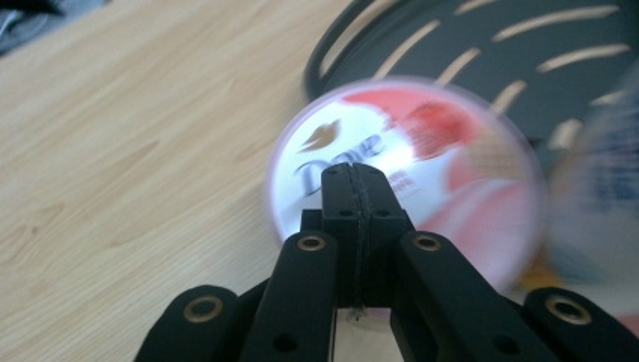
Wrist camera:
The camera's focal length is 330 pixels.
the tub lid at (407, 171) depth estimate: 12 cm
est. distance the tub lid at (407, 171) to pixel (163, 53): 25 cm
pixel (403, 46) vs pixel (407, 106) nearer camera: Pixel (407, 106)
